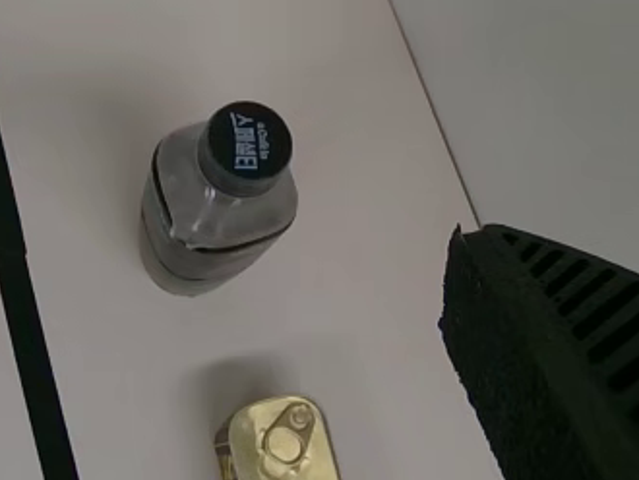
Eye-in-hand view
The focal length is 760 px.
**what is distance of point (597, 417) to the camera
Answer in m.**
It's roughly 0.078 m from the lens.

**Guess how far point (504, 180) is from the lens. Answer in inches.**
It's roughly 20.6 in from the lens.

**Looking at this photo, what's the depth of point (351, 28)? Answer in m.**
The camera is 0.567 m from point (351, 28).

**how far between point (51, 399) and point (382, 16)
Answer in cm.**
Estimated: 36.5 cm.

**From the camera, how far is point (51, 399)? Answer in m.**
Estimated at 0.424 m.

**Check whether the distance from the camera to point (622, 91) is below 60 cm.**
yes

